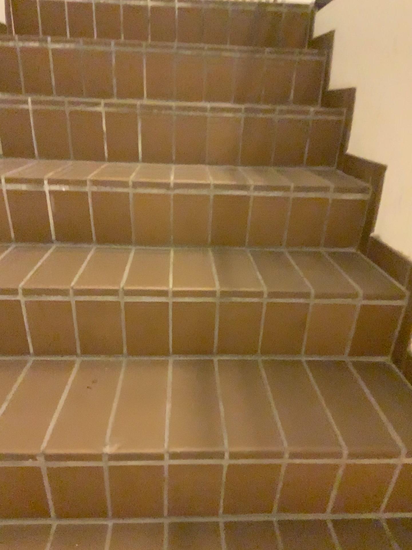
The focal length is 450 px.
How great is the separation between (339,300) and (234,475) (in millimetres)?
418

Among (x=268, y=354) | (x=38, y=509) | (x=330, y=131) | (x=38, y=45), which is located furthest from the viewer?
(x=38, y=45)

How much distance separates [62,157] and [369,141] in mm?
896

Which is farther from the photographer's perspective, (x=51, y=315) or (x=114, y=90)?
(x=114, y=90)

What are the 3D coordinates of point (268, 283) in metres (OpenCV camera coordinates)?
(0.14, 0.03, 1.01)

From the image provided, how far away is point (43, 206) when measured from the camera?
1.17 m

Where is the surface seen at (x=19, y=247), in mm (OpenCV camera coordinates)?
(-477, -56, 1162)

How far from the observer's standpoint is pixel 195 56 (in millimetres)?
1577

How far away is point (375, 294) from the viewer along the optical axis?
3.27 ft

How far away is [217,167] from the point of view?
1294mm

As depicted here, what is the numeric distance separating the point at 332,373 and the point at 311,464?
0.26 metres

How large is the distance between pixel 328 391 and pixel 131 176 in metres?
0.70

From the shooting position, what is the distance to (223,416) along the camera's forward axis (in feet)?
2.84

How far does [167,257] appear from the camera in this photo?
1147mm

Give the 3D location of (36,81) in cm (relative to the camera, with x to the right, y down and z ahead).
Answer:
(-58, -65, 156)

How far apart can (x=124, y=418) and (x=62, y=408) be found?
12 cm

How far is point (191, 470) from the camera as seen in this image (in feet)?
2.69

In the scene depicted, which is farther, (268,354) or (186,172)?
(186,172)

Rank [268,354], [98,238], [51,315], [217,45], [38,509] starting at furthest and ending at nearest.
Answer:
[217,45] > [98,238] > [268,354] > [51,315] > [38,509]

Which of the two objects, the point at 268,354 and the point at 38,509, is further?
the point at 268,354

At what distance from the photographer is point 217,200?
1182 millimetres

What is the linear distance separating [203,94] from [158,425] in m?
1.15

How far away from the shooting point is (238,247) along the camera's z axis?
1.23m
